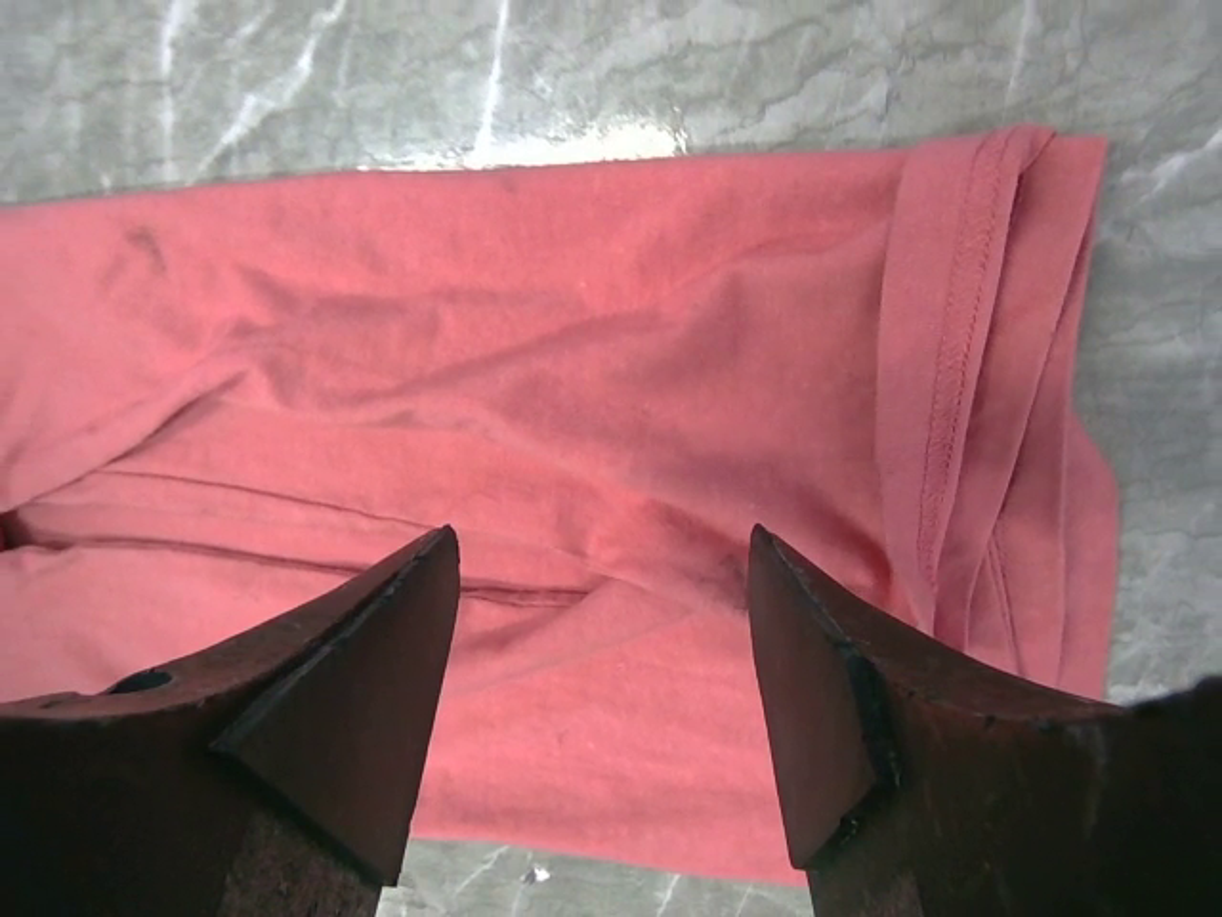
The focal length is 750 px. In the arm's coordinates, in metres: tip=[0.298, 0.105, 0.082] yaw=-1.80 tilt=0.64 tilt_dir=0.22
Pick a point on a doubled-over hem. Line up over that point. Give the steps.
Doubled-over hem: at (974, 344)
Going straight down, the gripper lands at: (686, 447)
Gap right in the image: about 0.070 m
Gap up in the image: about 0.035 m
Image right, in the arm's axes = (cos(yaw), sin(yaw)) = (cos(-1.80), sin(-1.80)) = (-0.227, -0.974)
Image up, in the arm's axes = (-sin(yaw), cos(yaw)) = (0.974, -0.227)
Move = gap right * image right + gap up * image up = 0.070 * (-0.227, -0.974) + 0.035 * (0.974, -0.227) = (0.018, -0.076) m
New position = tip + move = (0.298, 0.105) + (0.018, -0.076) = (0.316, 0.029) m
Length of the move = sqrt(0.018^2 + (-0.076)^2) = 0.078 m
Lined up before moving (within 0.02 m)? 0.078 >= 0.02, so no
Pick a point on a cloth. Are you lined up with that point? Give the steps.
Cloth: at (573, 325)
Going straight down, the gripper lands at: (686, 447)
Gap right in the image: about -0.033 m
Gap up in the image: about 0.033 m
Image right, in the arm's axes = (cos(yaw), sin(yaw)) = (cos(-1.80), sin(-1.80)) = (-0.227, -0.974)
Image up, in the arm's axes = (-sin(yaw), cos(yaw)) = (0.974, -0.227)
Move = gap right * image right + gap up * image up = -0.033 * (-0.227, -0.974) + 0.033 * (0.974, -0.227) = (0.040, 0.025) m
New position = tip + move = (0.298, 0.105) + (0.040, 0.025) = (0.338, 0.130) m
Length of the move = sqrt(0.040^2 + 0.025^2) = 0.047 m
Lined up (within 0.02 m)? 0.047 >= 0.02, so no
